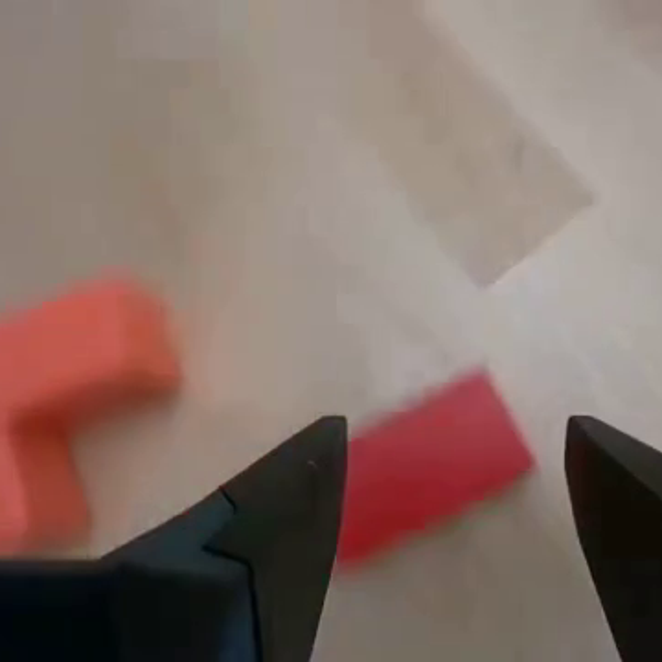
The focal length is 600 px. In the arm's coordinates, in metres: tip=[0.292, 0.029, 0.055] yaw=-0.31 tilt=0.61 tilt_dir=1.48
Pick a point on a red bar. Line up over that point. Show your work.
Red bar: pixel (433, 466)
Going straight down, the gripper lands at: (467, 449)
Error right in the picture ≈ -0.009 m
Error up in the picture ≈ -0.004 m
Picture right, in the arm's axes = (cos(yaw), sin(yaw)) = (cos(-0.31), sin(-0.31)) = (0.952, -0.305)
Picture up, in the arm's axes = (-sin(yaw), cos(yaw)) = (0.305, 0.952)
Move = error right * picture right + error up * picture up = -0.009 * (0.952, -0.305) + (-0.004) * (0.305, 0.952) = (-0.010, -0.001) m
Target = tip + move = (0.292, 0.029) + (-0.010, -0.001) = (0.282, 0.028) m
Length of the move = sqrt((-0.010)^2 + (-0.001)^2) = 0.010 m
Lined up already (within 0.02 m)? 0.010 < 0.02, so yes
